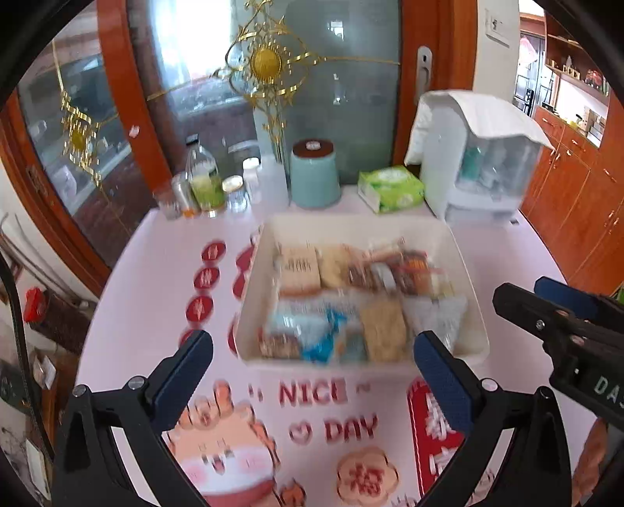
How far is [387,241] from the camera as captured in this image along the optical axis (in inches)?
16.43

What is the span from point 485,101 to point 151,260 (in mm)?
780

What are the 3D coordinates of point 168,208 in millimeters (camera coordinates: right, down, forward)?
(-374, -149, 543)

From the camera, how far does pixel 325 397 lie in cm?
29.1

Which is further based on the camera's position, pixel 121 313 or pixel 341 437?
pixel 121 313

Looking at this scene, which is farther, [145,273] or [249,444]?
[145,273]

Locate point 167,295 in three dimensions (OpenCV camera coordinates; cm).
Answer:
(-28.2, 6.2, 41.3)

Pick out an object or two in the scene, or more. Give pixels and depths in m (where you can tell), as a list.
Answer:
- green tissue pack (390,187): 0.481 m
- cloth (499,116)
- pale yellow cake (334,266): 0.392 m
- teal canister (314,176): 0.476 m
- beige cracker packet (298,267): 0.385 m
- blue-and-white packet (324,339): 0.298 m

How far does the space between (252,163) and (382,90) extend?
0.355 meters

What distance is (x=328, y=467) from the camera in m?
0.226

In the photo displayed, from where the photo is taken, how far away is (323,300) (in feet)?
1.119

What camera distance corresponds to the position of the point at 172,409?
2.57 inches

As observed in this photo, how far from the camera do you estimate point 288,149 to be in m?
0.551

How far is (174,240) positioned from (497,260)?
0.755 m

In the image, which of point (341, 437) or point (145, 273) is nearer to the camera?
point (341, 437)

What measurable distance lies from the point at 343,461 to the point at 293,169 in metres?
0.530

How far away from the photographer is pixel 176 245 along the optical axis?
504 mm

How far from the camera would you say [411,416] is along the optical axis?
261 mm
